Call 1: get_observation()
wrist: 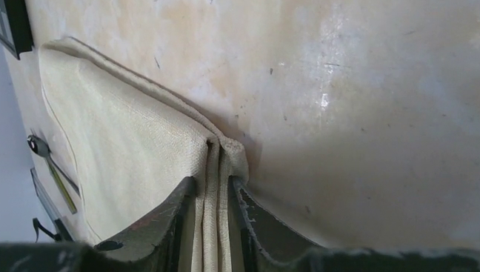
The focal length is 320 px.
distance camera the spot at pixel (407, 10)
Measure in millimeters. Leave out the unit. 82
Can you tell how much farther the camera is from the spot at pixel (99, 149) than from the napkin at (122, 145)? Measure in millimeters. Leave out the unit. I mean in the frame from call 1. 45
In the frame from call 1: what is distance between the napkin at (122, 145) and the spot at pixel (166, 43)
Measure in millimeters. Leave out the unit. 97
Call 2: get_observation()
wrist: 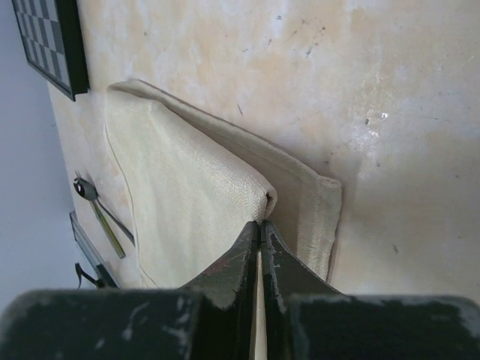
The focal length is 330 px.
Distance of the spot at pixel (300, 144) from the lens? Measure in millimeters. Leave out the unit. 159
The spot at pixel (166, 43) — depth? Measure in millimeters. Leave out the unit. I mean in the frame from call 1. 166
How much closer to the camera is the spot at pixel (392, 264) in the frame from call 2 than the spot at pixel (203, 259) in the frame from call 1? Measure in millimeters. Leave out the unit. 41
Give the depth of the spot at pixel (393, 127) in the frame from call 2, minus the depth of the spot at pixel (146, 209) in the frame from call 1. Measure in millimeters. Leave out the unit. -118
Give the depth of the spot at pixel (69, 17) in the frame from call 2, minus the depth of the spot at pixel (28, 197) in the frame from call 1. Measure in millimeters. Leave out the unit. -373
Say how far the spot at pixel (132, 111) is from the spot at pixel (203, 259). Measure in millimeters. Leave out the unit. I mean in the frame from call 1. 97
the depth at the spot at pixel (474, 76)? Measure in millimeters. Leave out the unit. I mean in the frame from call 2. 93
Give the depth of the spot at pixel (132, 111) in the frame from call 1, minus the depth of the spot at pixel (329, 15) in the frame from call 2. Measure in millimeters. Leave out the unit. 65
